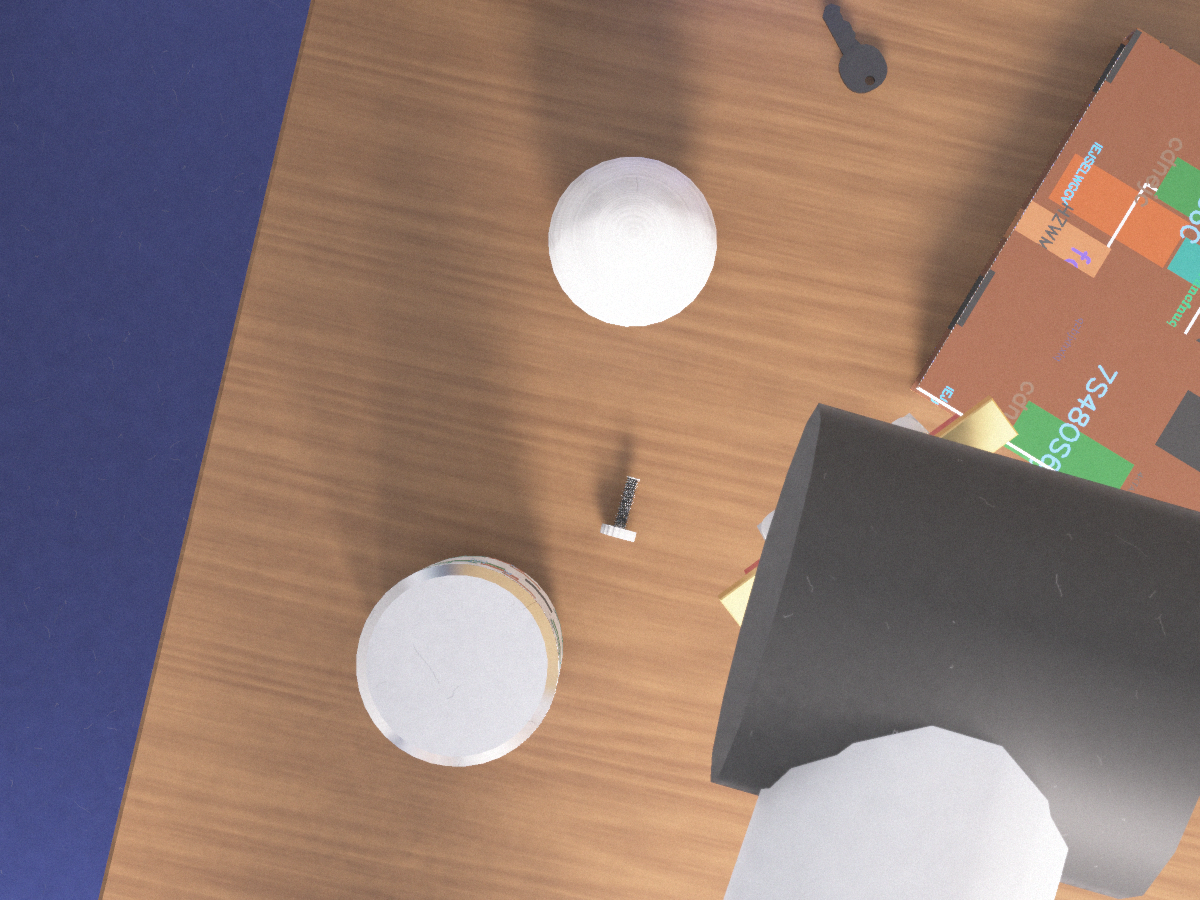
Input: For this image, determine the depth of the point at <611, 317>. A rough figure will do. Tell me briefly.
Output: From the lens, the point at <611, 317> is about 38in away.
Input: What is the true 3D distance from the key at <854, 54> to the ball at <632, 241>? A rough figure will do. Tell me briefly.
Output: Measured in 3D, the distance from the key at <854, 54> to the ball at <632, 241> is 5in.
Input: Range to the ball at <632, 241>? A rough figure will do. Tell me briefly.
Output: The ball at <632, 241> appears at a camera distance of 37in.
Input: what is distance of the can at <460, 660> to the camera
A rough figure will do. Tell me briefly.
Output: From the viewpoint of this photo, the can at <460, 660> is 35in away.
Input: Estimate the camera's range to the bolt at <623, 513>. A rough figure will do. Tell me briefly.
Output: The z-distance from the camera to the bolt at <623, 513> is 39in.
Input: I'm checking: the point at <286, 466> further than 30in from the camera? Return a boolean.
Output: true
